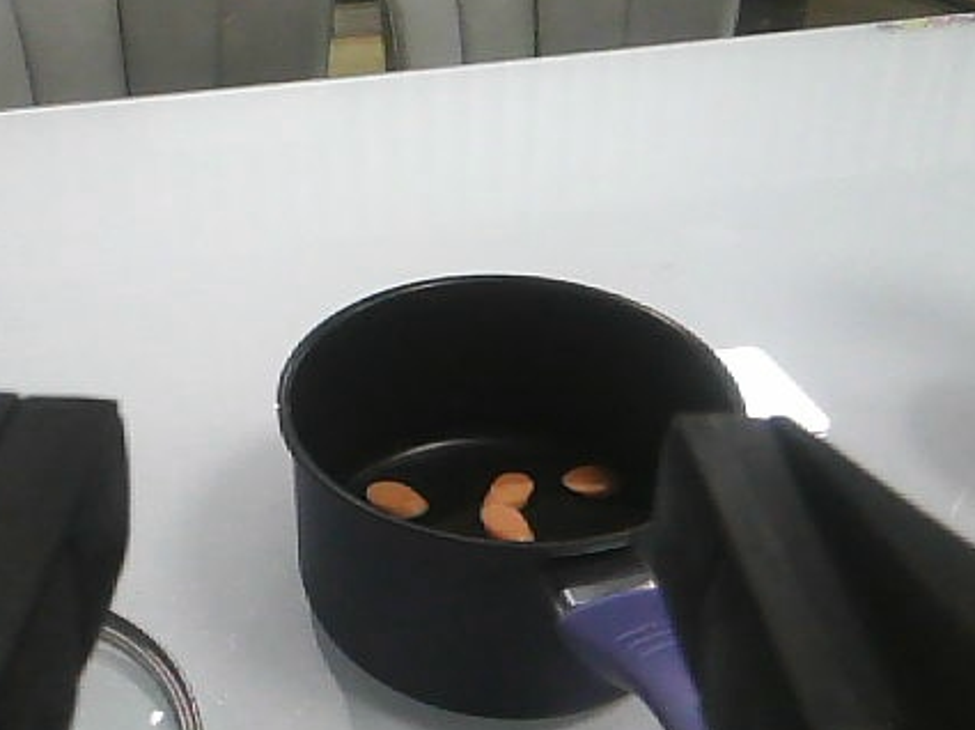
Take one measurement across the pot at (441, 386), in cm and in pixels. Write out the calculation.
Physical size ≈ 17.5 cm
Opposite edges: (479, 712), (522, 275)
Apparent size = sqrt((522 - 479)^2 + (712 - 275)^2) = 439 px
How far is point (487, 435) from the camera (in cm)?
51.2
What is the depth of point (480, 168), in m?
0.809
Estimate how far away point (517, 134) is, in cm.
86.9
